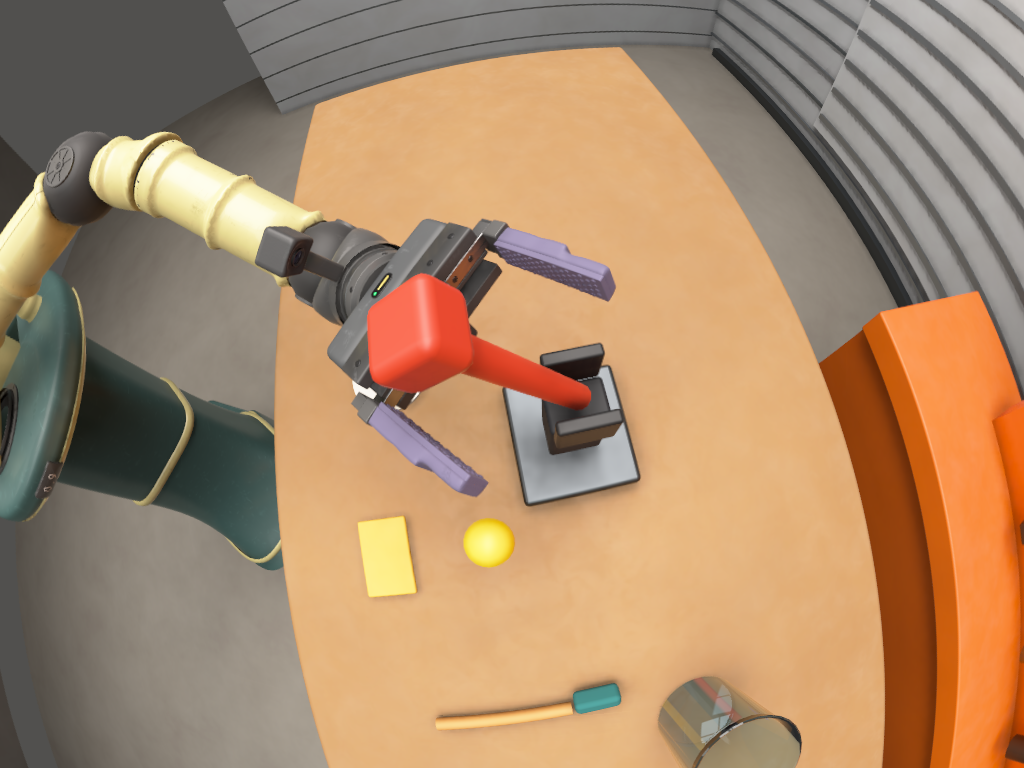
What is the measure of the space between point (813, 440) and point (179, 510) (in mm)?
1260

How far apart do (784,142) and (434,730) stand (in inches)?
105.12

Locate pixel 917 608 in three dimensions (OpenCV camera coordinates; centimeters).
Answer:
(71.7, 39.7, 42.8)

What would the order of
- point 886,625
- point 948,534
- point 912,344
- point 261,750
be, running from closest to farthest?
point 948,534 → point 912,344 → point 886,625 → point 261,750

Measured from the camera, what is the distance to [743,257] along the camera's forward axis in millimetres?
541

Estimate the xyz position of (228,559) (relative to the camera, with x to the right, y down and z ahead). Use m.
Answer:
(-1.024, 0.634, 1.208)

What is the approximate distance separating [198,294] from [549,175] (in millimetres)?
1875

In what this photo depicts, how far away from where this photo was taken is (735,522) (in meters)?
0.42

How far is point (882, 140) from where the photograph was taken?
111.9 centimetres

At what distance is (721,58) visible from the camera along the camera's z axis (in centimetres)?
197.9

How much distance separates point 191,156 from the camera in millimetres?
263

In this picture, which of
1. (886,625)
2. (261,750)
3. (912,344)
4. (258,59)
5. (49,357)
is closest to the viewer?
(49,357)

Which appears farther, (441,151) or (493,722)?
(441,151)

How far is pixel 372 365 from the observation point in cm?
18.9

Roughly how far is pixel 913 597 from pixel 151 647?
7.961 feet

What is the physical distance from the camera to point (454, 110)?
70.2 cm

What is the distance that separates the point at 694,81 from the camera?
191.8 cm

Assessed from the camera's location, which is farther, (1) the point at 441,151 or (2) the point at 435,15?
(2) the point at 435,15

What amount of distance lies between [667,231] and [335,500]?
576 mm

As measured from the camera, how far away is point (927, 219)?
3.427ft

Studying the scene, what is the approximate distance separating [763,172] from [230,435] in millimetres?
2338

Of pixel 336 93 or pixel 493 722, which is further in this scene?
pixel 336 93

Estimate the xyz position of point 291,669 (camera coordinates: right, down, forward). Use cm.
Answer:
(-74.0, 95.8, 106.7)
